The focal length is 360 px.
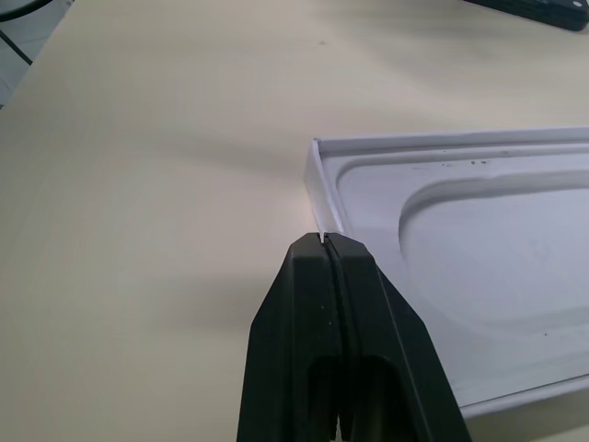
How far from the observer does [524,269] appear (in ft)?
0.410

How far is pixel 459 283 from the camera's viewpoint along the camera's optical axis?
0.389 ft

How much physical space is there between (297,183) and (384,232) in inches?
1.69

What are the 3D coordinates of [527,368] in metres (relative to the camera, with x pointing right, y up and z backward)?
(0.063, -0.040, -0.096)

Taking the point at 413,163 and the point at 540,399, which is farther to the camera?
the point at 413,163

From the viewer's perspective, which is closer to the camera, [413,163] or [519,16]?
[413,163]

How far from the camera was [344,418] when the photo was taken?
0.204 feet

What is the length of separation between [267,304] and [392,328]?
0.077ft

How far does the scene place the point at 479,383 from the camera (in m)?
0.091

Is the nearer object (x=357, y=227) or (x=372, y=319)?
(x=372, y=319)

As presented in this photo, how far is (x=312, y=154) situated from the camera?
12.5 centimetres

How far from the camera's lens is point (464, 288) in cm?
11.7

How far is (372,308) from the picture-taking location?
6.5 centimetres

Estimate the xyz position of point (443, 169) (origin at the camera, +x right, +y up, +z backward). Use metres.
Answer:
(0.057, 0.019, -0.135)

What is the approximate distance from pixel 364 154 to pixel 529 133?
0.071 metres

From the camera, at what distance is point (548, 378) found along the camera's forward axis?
9.5cm

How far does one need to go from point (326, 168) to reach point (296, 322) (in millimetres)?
74

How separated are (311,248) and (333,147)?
57 millimetres

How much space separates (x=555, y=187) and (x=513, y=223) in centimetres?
3.1

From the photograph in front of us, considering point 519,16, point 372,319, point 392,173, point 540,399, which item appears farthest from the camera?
point 519,16

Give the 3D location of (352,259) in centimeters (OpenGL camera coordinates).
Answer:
(1.3, -0.8, -7.4)

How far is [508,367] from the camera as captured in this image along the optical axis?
0.095 m

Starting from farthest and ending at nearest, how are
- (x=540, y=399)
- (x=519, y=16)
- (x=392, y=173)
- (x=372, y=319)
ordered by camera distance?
(x=519, y=16) > (x=392, y=173) > (x=540, y=399) > (x=372, y=319)
